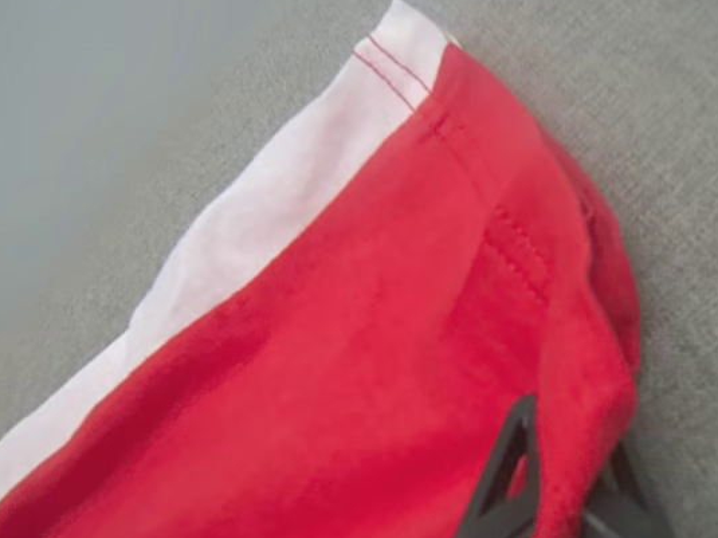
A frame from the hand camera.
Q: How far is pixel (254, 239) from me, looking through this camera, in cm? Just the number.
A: 16.8
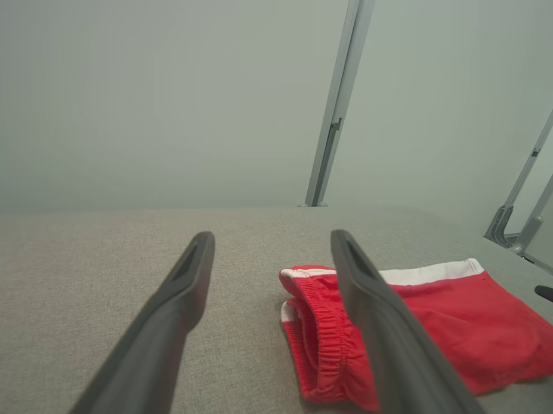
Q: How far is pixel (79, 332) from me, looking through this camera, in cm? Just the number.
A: 21.8
